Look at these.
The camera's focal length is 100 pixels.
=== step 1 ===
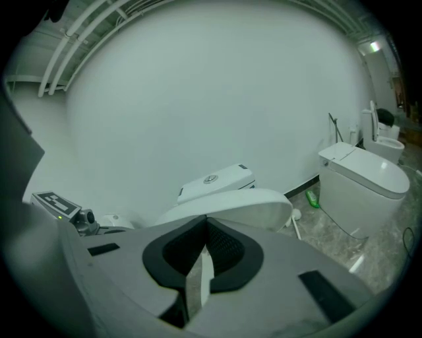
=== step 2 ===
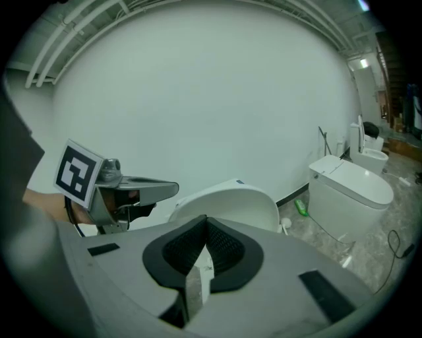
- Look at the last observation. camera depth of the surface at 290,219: 72.8cm
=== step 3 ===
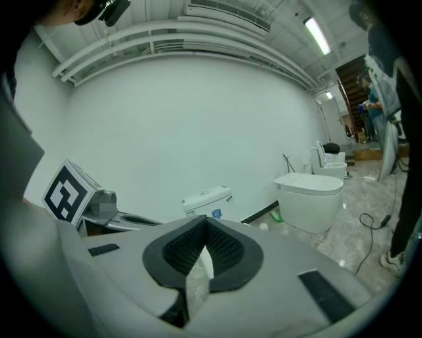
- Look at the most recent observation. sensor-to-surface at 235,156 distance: 110.0cm
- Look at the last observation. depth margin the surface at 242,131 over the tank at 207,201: 56.5cm
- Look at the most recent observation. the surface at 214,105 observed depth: 105.4cm
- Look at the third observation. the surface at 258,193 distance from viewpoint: 116.9cm
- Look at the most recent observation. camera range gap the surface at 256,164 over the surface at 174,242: 110.9cm
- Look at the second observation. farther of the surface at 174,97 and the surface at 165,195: The surface at 174,97
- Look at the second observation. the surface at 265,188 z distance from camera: 82.3cm
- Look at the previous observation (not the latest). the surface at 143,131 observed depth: 58.9cm
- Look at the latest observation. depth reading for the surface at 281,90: 145.6cm
